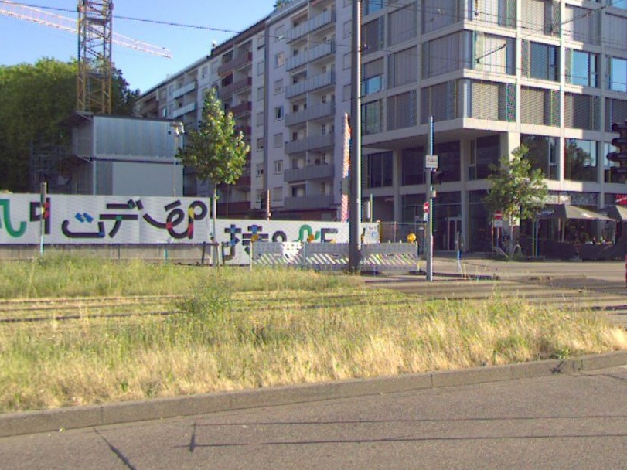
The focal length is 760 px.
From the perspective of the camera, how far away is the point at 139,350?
7488 millimetres

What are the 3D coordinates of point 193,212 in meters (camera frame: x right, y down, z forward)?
(-5.40, -0.99, 35.08)

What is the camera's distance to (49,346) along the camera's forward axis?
8150 mm

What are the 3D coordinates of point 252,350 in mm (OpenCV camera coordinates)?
(-593, 1094, 7587)

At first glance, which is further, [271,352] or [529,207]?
[529,207]

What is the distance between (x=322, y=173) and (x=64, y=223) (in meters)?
47.3

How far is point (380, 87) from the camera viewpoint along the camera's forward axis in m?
57.9

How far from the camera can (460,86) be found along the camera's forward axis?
49.9m

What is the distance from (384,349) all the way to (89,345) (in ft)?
11.4

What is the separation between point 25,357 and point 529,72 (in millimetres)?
49480

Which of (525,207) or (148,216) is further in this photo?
(525,207)

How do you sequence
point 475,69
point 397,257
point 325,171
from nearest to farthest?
1. point 397,257
2. point 475,69
3. point 325,171

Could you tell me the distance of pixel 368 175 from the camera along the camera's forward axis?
6900cm

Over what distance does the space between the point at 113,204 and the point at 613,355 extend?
28316mm

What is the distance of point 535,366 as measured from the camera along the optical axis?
7678 millimetres

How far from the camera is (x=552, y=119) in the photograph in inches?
2116

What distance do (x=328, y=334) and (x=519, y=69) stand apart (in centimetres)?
4755

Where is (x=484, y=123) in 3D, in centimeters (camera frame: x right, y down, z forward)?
(1156, -722, 5056)

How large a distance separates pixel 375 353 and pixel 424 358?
0.50 metres

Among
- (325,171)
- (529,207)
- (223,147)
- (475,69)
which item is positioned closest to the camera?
(223,147)

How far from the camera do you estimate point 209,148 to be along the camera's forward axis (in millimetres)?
24775

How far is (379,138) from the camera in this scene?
60.3m
